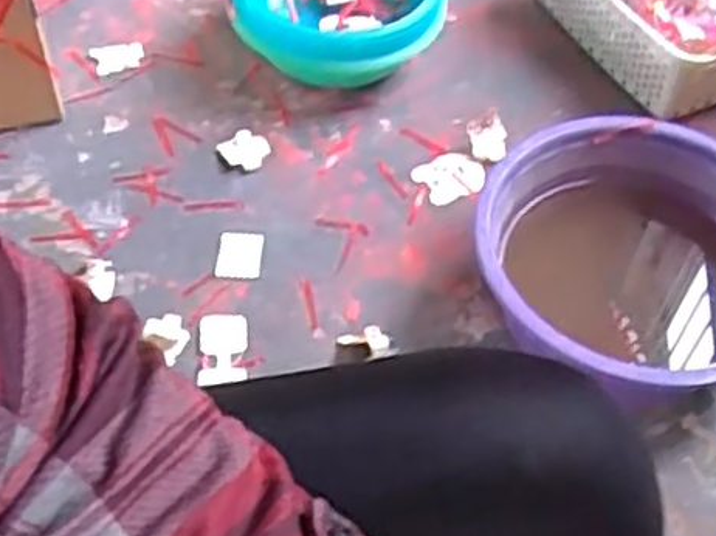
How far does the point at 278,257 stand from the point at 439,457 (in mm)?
642

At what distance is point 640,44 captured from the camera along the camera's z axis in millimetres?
1050

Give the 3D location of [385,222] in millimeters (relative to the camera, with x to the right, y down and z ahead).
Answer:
(28, -47, 1005)

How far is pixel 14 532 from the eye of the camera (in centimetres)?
26.9

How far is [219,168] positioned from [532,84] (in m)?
0.363

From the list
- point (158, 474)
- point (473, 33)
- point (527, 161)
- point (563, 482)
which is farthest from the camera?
point (473, 33)

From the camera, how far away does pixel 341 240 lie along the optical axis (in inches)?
38.95

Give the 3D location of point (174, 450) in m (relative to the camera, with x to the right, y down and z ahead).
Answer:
(-0.053, 0.053, 0.286)

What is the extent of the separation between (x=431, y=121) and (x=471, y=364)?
74.6 cm

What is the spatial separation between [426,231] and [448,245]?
1.26 inches

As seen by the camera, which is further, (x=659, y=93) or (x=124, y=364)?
(x=659, y=93)

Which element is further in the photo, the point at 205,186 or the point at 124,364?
the point at 205,186

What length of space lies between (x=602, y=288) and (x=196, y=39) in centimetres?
53.9

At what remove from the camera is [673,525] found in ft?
2.678

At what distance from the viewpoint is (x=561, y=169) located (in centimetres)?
94.8

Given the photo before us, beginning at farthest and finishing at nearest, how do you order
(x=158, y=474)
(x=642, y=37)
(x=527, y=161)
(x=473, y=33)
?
(x=473, y=33)
(x=642, y=37)
(x=527, y=161)
(x=158, y=474)

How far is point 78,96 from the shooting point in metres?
1.096

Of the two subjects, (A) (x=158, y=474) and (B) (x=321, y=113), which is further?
(B) (x=321, y=113)

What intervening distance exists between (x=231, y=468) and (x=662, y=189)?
2.434 ft

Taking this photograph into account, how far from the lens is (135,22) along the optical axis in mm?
1168

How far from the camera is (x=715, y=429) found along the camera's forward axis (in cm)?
87.0

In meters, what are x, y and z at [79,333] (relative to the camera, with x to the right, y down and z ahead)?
(-0.082, 0.020, 0.292)

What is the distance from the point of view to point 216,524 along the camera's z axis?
276mm
